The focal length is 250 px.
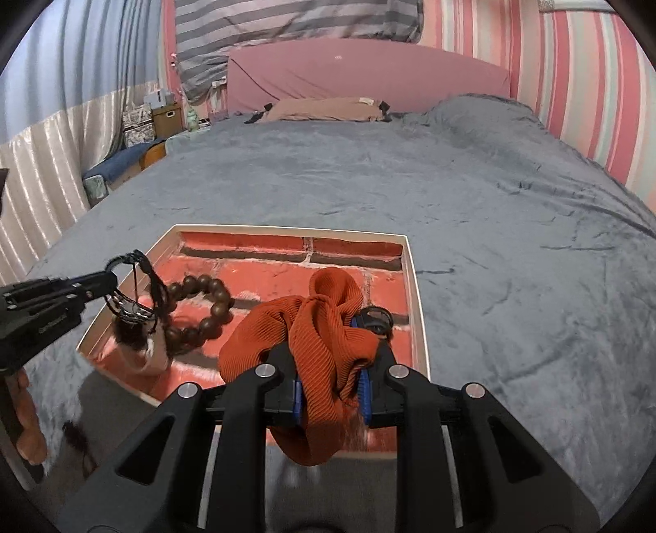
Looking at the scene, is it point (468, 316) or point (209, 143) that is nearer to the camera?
point (468, 316)

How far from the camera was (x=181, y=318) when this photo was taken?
0.237m

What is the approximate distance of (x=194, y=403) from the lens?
5.7cm

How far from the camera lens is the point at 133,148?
127.2cm

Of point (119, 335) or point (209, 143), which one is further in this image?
point (209, 143)

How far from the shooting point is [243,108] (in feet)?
4.767

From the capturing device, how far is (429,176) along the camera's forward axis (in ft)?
1.778

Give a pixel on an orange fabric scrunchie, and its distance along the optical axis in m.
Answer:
[311,340], 0.086 m

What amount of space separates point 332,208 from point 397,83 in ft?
4.600

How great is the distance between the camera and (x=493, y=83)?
1.113m

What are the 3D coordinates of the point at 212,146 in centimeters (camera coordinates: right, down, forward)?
(-42.9, -42.4, 80.5)

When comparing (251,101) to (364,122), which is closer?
(364,122)

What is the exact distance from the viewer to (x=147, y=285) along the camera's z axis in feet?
0.896

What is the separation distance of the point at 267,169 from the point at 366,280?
0.424 meters

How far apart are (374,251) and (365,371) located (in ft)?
0.790

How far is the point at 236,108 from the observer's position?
1457 millimetres

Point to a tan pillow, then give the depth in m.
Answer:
(323, 109), 1.277 m

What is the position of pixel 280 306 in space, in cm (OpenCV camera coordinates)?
(-2.1, 2.0, 10.9)

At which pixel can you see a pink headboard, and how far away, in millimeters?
(369, 78), 1276 millimeters

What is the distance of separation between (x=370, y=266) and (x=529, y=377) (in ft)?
0.735

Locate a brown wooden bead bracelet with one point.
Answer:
(204, 311)
